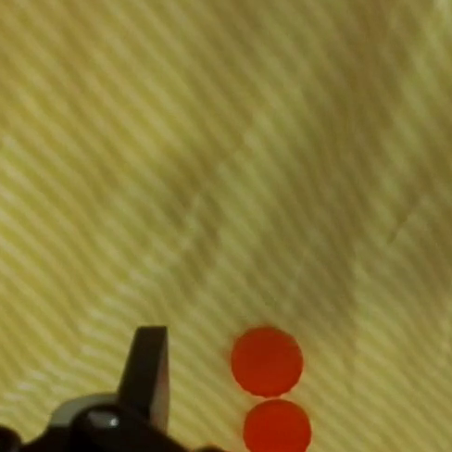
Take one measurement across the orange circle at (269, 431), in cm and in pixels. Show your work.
Real size ≈ 3.1 cm
Edge pixels: (244, 431), (310, 431)
Size in the image = 310 - 244 = 66 px
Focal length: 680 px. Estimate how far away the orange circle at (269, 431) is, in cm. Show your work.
Depth = focal length × real size / size in the image = 680 × 3.1 / 66 = 31.9 cm
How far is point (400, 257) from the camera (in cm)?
27.9
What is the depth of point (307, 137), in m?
0.26
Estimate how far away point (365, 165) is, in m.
0.26
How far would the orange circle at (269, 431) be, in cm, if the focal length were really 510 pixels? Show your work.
Depth = focal length × real size / size in the image = 510 × 3.1 / 66 = 24.0 cm
